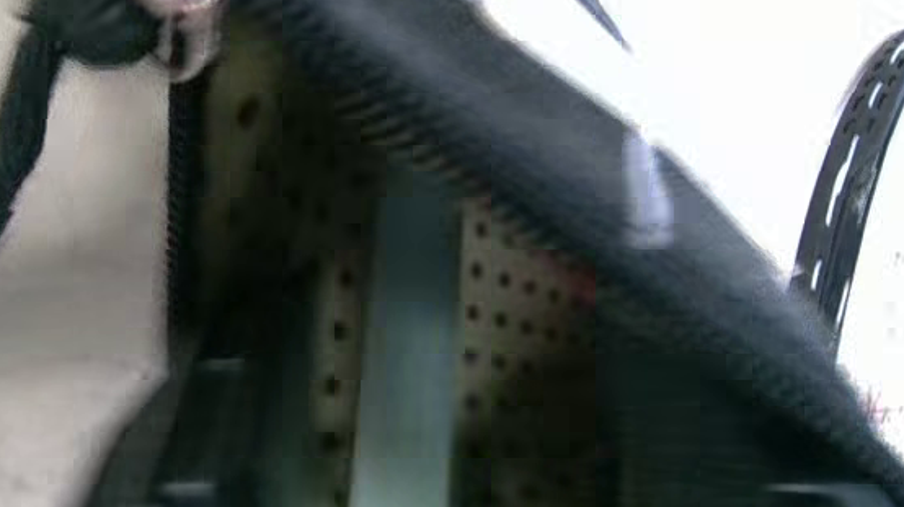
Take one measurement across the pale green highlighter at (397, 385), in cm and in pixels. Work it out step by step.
Actual span ≈ 1.5 cm
Edge pixels: (361, 383), (456, 389)
Apparent span = sqrt((456 - 361)^2 + (389 - 383)^2) = 95 px
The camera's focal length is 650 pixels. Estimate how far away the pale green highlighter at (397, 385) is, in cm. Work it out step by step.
Distance = focal length * actual span / apparent span = 650 * 1.5 / 95 = 10.3 cm
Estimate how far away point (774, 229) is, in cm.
23.8
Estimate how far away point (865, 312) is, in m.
0.257
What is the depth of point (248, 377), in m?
0.065
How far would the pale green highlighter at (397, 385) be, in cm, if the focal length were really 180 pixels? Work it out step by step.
Distance = focal length * actual span / apparent span = 180 * 1.5 / 95 = 2.8 cm
